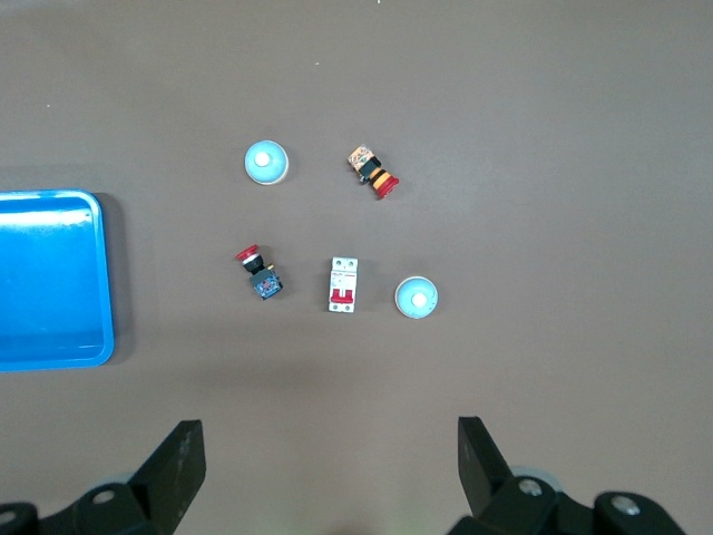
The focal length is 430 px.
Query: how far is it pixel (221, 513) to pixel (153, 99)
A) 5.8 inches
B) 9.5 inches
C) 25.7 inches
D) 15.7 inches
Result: C
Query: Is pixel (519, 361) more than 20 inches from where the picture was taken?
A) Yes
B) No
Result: A
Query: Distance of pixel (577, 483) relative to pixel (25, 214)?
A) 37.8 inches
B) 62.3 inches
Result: A
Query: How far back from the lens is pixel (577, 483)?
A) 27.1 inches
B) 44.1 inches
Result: A
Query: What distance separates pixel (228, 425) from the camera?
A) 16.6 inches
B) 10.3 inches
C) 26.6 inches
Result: C
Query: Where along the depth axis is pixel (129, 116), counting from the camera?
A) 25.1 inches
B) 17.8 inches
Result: A
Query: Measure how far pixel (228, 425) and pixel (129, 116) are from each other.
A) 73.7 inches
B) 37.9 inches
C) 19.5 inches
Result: C
